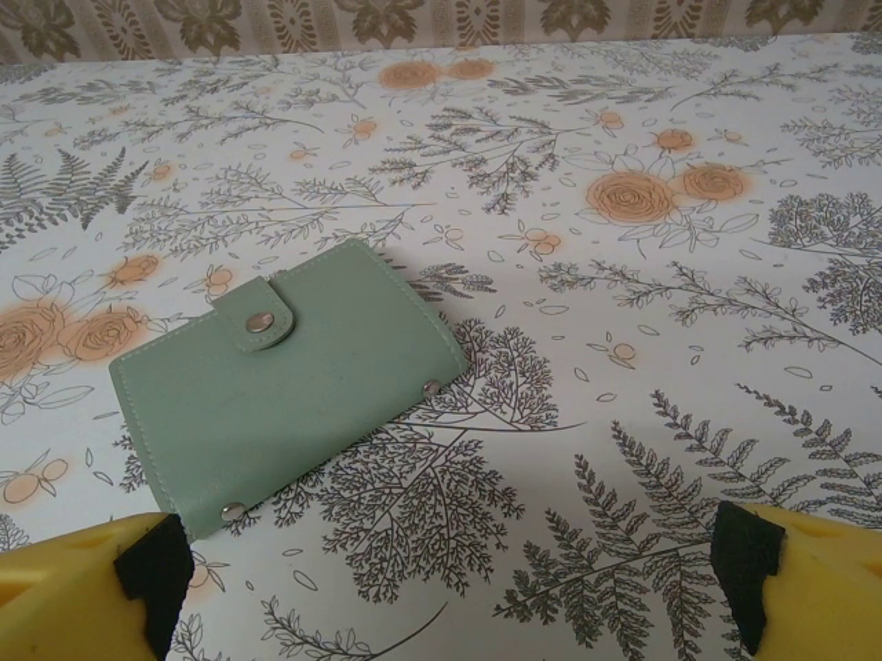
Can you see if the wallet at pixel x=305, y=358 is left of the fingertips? yep
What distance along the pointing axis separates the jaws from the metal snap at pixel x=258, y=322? ~10.5 cm
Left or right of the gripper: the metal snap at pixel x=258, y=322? left
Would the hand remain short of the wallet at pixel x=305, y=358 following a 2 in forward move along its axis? yep
